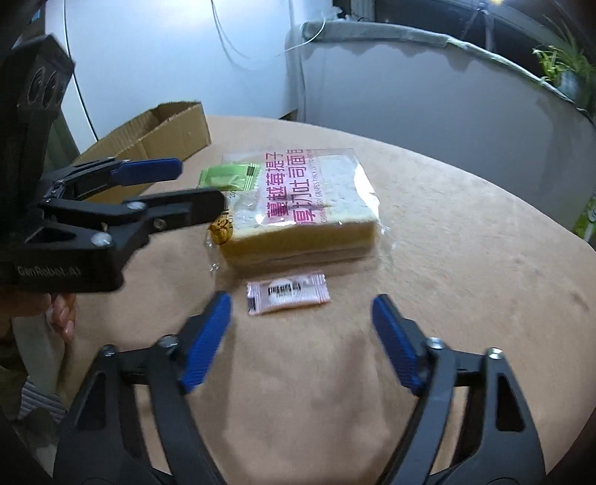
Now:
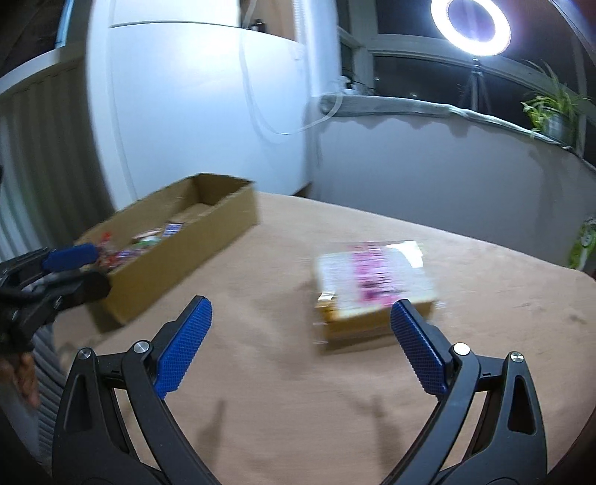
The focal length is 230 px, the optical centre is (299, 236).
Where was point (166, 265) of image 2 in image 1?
[105, 193]
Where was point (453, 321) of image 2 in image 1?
[410, 260]
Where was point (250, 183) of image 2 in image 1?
[197, 104]
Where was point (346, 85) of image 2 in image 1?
[338, 15]
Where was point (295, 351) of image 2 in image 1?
[196, 274]
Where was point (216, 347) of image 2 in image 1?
[131, 270]
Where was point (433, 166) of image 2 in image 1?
[427, 97]
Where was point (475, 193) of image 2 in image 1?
[474, 132]
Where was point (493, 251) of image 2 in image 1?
[481, 186]
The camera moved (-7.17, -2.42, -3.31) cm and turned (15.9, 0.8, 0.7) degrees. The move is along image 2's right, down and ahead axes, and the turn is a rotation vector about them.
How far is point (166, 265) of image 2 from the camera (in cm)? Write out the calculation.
Same point in image 1: (105, 193)
Lens distortion: too large to triangulate
Depth by eye ~ 21.5 cm
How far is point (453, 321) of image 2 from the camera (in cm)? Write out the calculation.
Same point in image 1: (410, 260)
Lens distortion: too large to triangulate
Depth by eye ~ 17.2 cm
